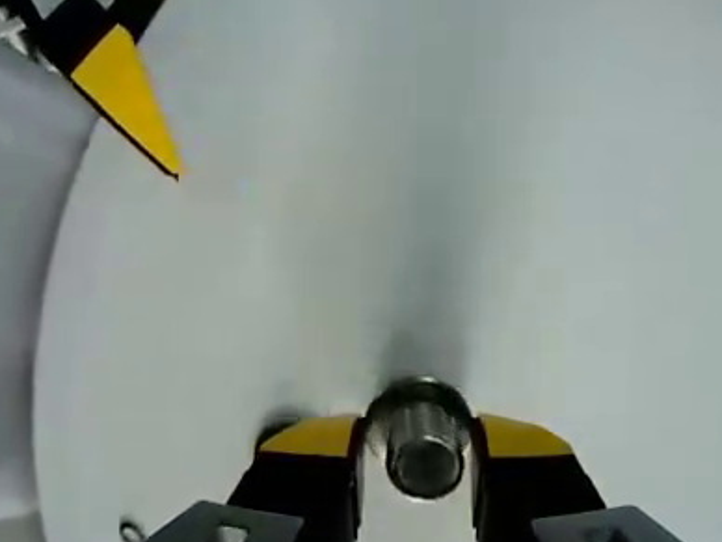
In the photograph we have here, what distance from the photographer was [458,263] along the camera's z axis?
0.157 meters

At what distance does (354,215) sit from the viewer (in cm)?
16.5

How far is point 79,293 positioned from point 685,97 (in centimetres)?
36.3

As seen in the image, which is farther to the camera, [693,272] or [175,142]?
[175,142]

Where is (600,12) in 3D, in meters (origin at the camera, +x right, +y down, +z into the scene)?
(0.144, -0.160, 0.171)

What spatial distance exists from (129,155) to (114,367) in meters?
0.113

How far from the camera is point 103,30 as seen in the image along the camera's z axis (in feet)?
0.276

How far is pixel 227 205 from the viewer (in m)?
0.173

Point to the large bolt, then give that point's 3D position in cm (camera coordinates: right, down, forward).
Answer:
(421,444), at (1.4, 4.2, 8.9)

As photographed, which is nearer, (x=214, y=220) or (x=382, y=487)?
(x=382, y=487)

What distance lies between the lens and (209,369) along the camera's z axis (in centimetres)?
16.1

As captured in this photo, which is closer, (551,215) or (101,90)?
(101,90)

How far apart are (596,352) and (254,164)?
17.4cm

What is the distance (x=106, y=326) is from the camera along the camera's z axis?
0.170 metres

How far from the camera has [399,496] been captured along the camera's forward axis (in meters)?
0.143

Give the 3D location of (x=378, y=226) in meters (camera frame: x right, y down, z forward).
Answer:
(0.007, -0.019, 0.163)

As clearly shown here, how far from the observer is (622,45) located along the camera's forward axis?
0.545 feet

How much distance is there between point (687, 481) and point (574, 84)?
21.6 cm
